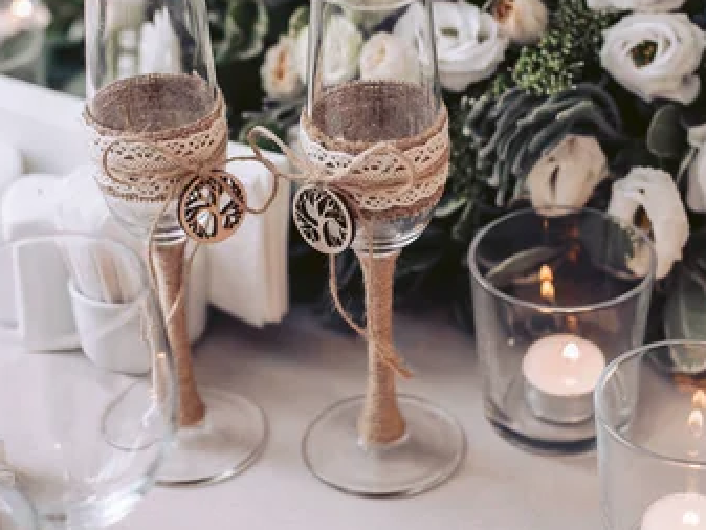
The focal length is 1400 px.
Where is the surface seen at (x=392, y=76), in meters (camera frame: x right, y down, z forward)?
(0.02, -0.12, 0.87)

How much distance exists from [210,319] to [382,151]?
34 centimetres

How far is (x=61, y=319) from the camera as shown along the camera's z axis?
2.43ft

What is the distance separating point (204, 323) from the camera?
1101 millimetres

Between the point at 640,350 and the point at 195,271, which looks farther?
the point at 195,271

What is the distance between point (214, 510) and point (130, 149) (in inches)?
10.0

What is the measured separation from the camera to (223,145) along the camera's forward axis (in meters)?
0.89

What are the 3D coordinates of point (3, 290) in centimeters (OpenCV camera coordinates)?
(-19, 1, 76)

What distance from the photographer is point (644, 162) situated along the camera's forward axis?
1.03 metres

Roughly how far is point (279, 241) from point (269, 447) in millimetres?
153

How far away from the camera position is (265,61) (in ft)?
3.73

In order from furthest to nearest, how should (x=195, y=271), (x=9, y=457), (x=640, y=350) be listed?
(x=195, y=271)
(x=640, y=350)
(x=9, y=457)

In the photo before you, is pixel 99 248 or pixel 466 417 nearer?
pixel 99 248

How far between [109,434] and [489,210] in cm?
40

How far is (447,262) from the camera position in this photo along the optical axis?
1115mm

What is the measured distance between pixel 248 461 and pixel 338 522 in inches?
3.5

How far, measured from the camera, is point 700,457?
37.9 inches

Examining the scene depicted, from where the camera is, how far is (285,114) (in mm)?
1101

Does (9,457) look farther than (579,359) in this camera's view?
No

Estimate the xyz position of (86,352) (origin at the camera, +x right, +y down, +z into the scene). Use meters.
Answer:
(-0.14, 0.05, 0.75)

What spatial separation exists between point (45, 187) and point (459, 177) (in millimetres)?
307

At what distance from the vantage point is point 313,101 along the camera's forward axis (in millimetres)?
864

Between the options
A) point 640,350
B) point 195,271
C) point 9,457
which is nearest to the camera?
point 9,457
